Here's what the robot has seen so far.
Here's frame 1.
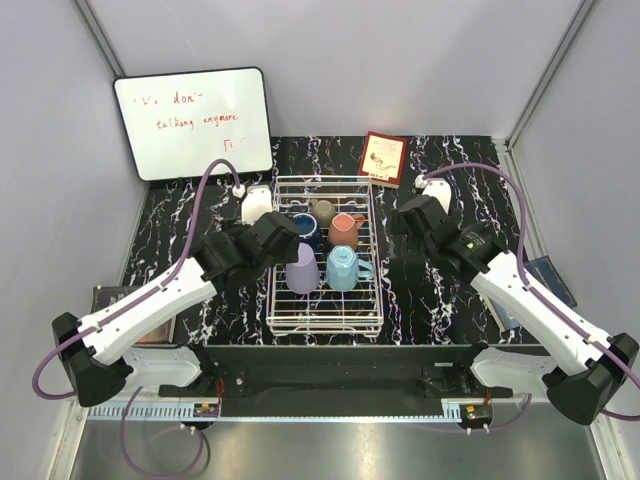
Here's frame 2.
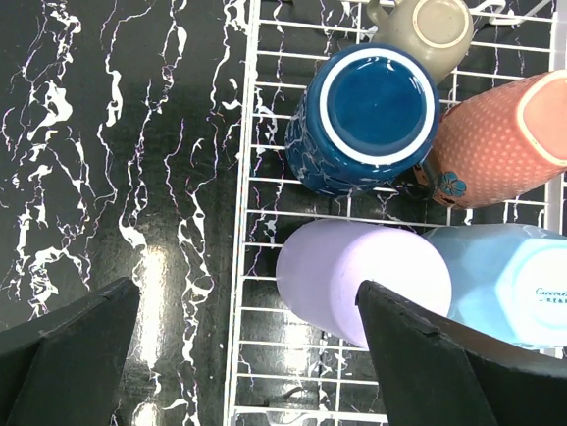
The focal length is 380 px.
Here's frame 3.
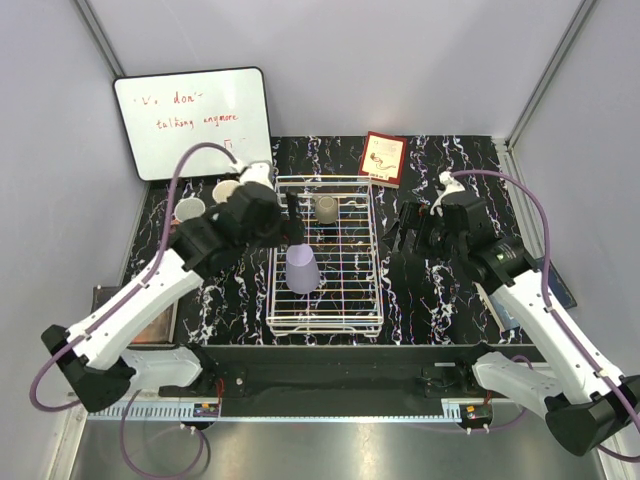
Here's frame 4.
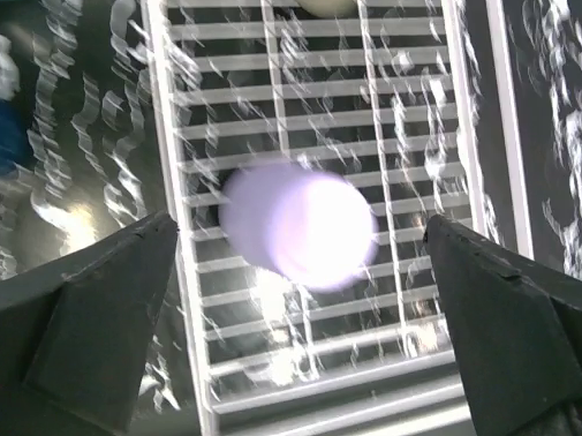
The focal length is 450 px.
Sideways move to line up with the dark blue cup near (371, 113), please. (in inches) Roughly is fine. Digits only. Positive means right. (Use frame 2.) 3
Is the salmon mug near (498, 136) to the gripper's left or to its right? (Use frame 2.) right
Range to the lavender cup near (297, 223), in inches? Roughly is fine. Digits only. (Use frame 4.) 9
